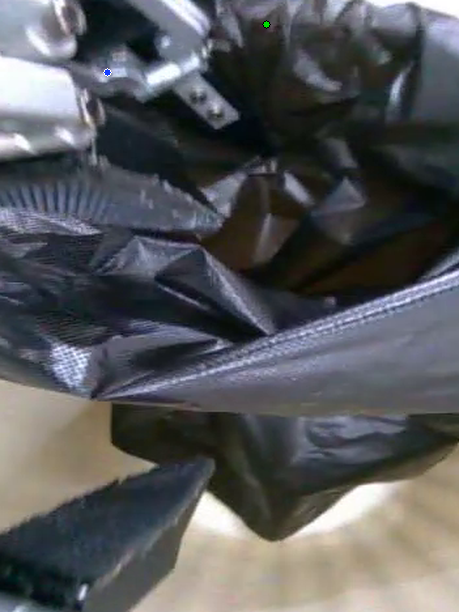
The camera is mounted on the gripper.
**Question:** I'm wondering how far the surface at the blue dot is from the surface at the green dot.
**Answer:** 50 mm.

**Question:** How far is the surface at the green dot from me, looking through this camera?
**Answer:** 162 mm.

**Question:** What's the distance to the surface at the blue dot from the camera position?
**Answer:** 166 mm.

